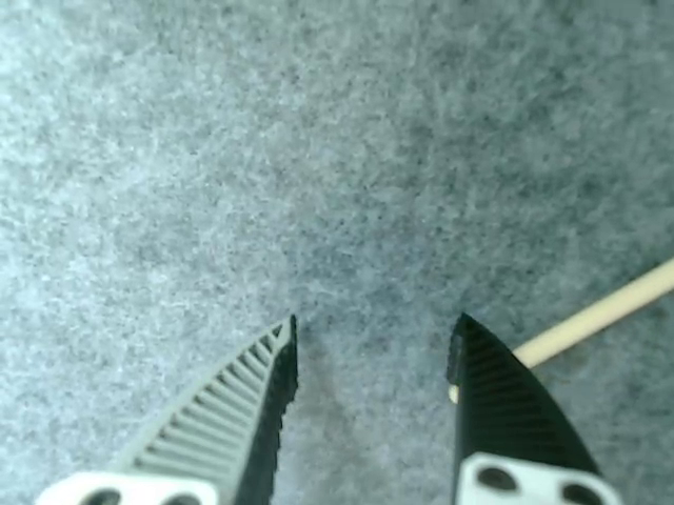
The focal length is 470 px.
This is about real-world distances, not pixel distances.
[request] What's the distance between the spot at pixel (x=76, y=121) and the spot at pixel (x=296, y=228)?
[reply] Straight line: 2.4 inches.
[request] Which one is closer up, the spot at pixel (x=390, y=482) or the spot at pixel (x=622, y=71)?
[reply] The spot at pixel (x=622, y=71) is nearer the lens.
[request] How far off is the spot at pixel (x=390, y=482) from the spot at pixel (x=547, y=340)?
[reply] approx 2.3 inches
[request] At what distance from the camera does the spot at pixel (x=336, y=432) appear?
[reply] Its depth is about 5.2 inches.
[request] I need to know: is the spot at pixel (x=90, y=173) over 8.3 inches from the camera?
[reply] No.
